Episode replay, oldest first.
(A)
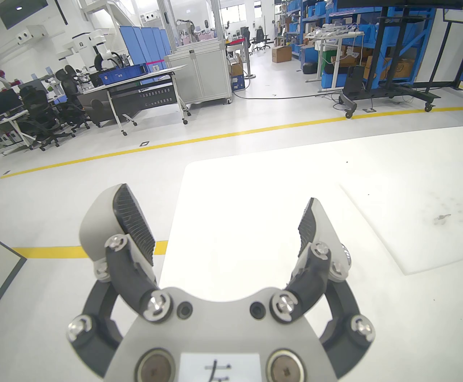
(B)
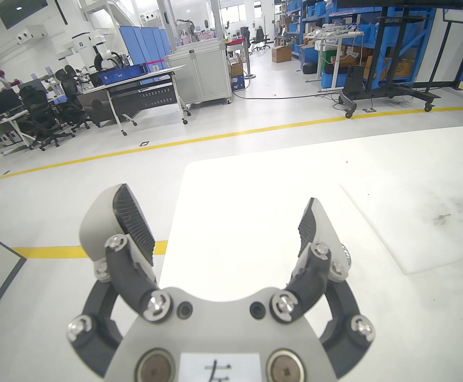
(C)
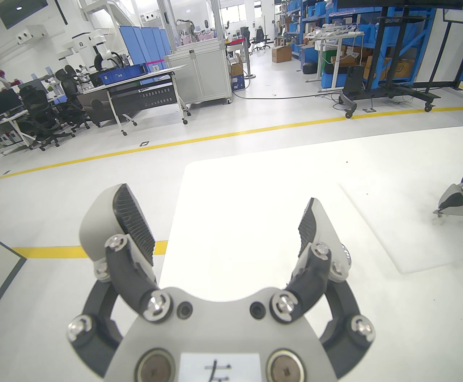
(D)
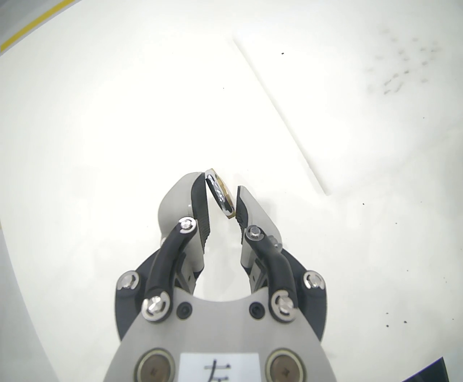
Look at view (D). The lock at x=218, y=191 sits 0.12 metres from the camera.
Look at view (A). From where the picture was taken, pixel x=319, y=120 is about 2.00 metres away.
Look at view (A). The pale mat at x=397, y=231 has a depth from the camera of 0.27 metres.
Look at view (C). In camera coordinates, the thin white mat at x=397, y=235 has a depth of 0.27 metres.
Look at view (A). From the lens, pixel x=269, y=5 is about 4.47 metres away.
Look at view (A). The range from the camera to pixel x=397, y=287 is 0.22 metres.
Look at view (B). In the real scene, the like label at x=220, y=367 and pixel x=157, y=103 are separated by 3.12 metres, point to point.
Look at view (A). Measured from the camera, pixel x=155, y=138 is 2.37 metres away.
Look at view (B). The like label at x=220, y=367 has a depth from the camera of 0.05 metres.
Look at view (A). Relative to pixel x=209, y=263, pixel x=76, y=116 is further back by 3.01 metres.
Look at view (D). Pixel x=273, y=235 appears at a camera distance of 0.09 metres.
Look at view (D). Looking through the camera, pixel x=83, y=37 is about 0.20 metres away.
